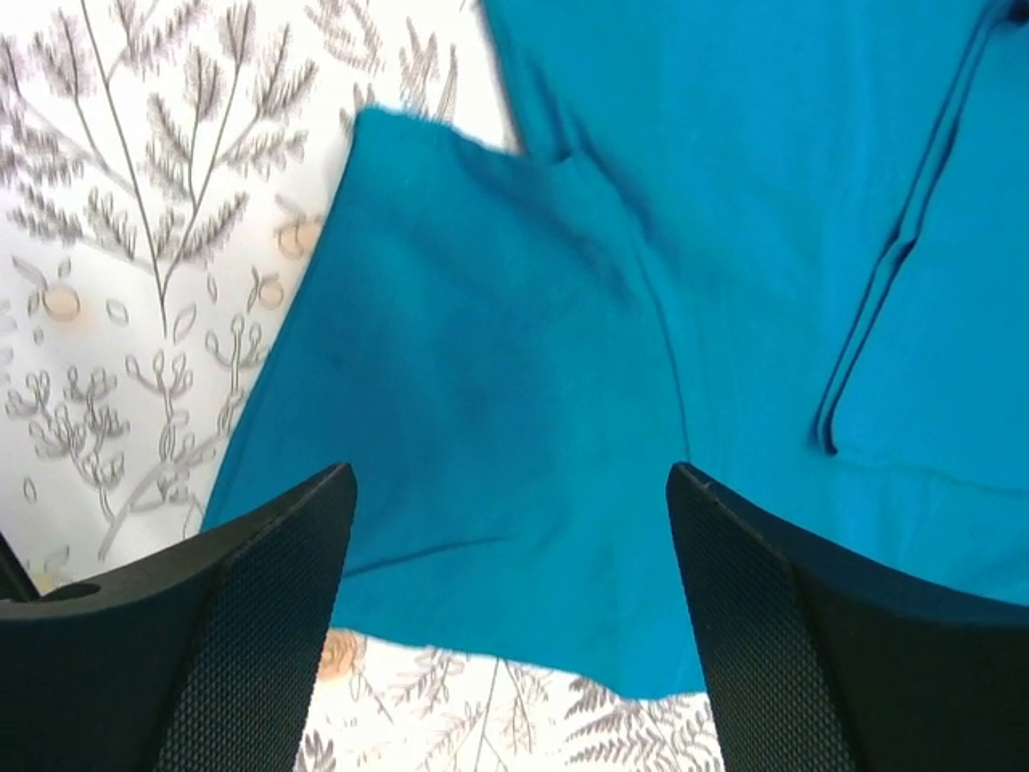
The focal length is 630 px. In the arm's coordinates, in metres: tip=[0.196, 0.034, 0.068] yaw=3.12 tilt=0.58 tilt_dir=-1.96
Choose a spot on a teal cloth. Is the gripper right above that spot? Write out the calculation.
Teal cloth: at (745, 266)
Going straight down, the gripper lands at: (471, 397)
Gap right in the image ~ 0.090 m
Gap up in the image ~ 0.039 m
Image right, in the arm's axes = (cos(yaw), sin(yaw)) = (cos(3.12), sin(3.12)) = (-1.000, 0.022)
Image up, in the arm's axes = (-sin(yaw), cos(yaw)) = (-0.022, -1.000)
Move = gap right * image right + gap up * image up = 0.090 * (-1.000, 0.022) + 0.039 * (-0.022, -1.000) = (-0.091, -0.037) m
New position = tip + move = (0.196, 0.034) + (-0.091, -0.037) = (0.105, -0.003) m
Length of the move = sqrt((-0.091)**2 + (-0.037)**2) = 0.098 m
Lined up (within 0.02 m)? 0.098 >= 0.02, so no
